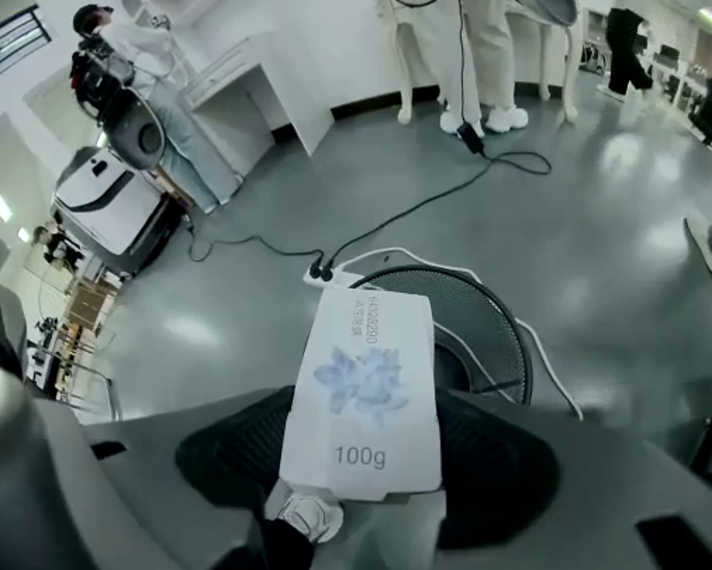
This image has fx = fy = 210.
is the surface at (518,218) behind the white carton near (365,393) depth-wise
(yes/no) Yes
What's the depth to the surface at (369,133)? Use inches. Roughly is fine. Around 42 in.
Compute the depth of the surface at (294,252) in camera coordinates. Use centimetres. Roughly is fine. It's about 73 cm away.
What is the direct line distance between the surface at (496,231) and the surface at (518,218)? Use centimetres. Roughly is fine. It comes to 9 cm.
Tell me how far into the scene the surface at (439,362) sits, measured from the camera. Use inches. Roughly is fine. 16 in or so.
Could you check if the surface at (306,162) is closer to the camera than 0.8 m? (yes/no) No
